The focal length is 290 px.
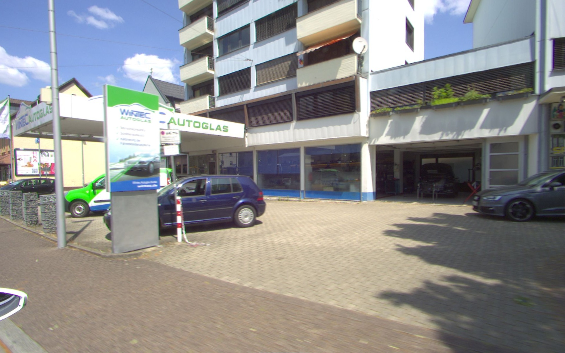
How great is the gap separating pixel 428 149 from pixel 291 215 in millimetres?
11476

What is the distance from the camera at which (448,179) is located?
15753mm

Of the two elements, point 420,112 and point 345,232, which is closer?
point 345,232

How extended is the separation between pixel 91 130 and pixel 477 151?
2412 cm

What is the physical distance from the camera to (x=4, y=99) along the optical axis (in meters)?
21.1

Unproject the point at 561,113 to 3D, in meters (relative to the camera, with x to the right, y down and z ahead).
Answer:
(9.45, -2.23, 9.80)

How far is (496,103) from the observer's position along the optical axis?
10828 mm

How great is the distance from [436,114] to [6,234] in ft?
49.0

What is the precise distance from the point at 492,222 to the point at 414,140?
539cm

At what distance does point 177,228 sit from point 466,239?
6963 millimetres

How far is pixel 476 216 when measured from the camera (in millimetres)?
9138

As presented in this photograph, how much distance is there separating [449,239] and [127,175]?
660cm

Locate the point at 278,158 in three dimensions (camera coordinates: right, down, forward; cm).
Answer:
(-25, -132, 1737)

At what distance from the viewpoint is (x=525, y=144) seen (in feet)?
35.5

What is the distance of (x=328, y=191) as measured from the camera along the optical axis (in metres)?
15.3

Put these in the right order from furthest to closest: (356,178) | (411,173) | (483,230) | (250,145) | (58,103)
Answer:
(411,173)
(250,145)
(356,178)
(483,230)
(58,103)

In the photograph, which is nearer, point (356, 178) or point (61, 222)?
point (61, 222)

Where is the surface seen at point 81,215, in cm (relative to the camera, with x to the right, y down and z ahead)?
(-756, 120, 1088)

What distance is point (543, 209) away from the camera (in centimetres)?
772

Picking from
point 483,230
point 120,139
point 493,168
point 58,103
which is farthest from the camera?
point 493,168

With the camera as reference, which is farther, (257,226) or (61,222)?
(257,226)

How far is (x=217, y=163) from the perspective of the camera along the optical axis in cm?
2080

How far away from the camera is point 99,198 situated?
36.1 feet
